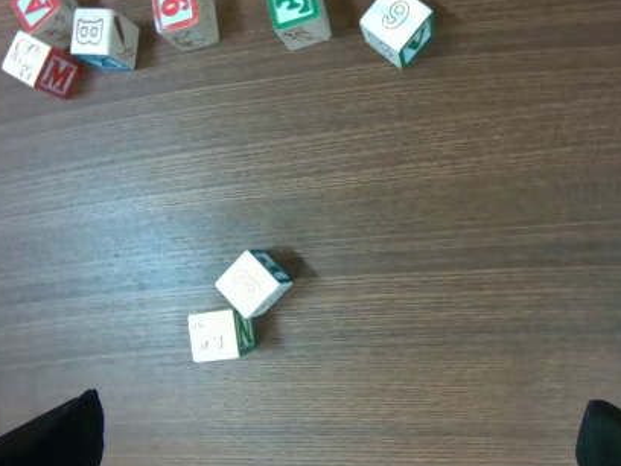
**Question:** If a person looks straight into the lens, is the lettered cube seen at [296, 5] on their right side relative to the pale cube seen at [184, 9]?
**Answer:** No

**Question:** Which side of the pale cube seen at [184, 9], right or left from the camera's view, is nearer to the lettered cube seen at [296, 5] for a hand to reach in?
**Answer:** Right

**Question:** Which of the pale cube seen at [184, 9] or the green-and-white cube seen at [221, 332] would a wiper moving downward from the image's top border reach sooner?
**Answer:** The pale cube

